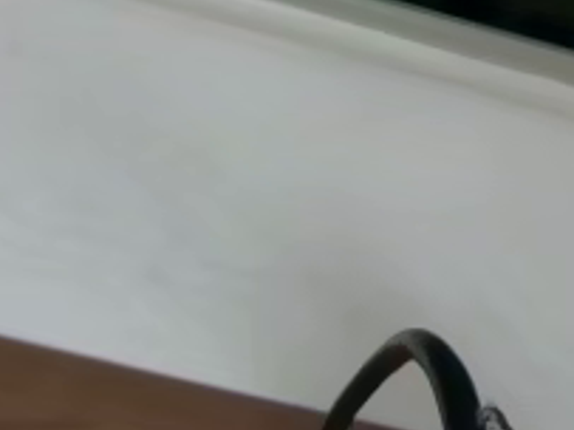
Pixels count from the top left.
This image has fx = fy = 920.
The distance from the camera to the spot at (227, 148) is 67.9 centimetres.
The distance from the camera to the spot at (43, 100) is 68.9 centimetres.
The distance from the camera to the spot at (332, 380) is 79.9 centimetres.
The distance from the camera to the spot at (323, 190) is 68.3 centimetres.
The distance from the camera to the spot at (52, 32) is 65.4 centimetres.
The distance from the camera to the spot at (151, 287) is 77.6 centimetres.
